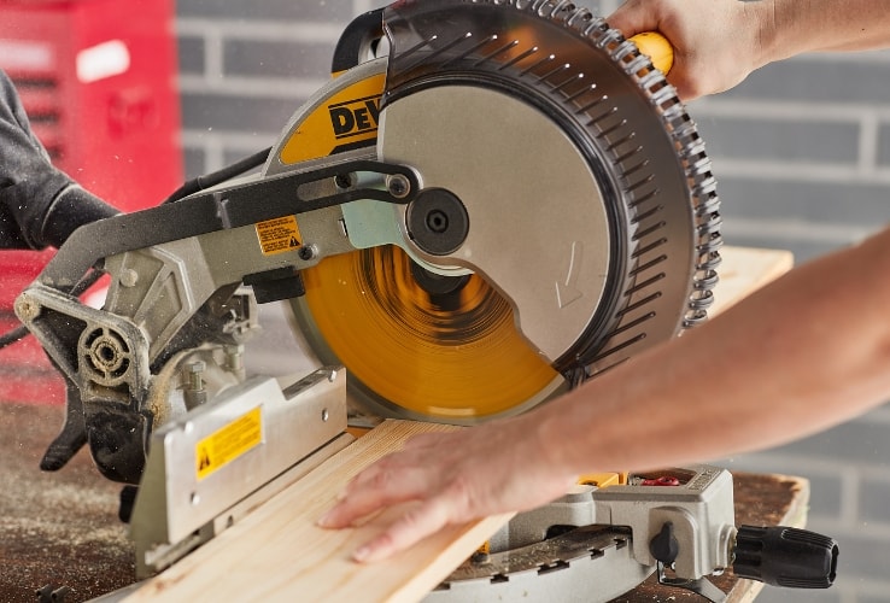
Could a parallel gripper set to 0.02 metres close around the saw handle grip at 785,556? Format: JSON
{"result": false}
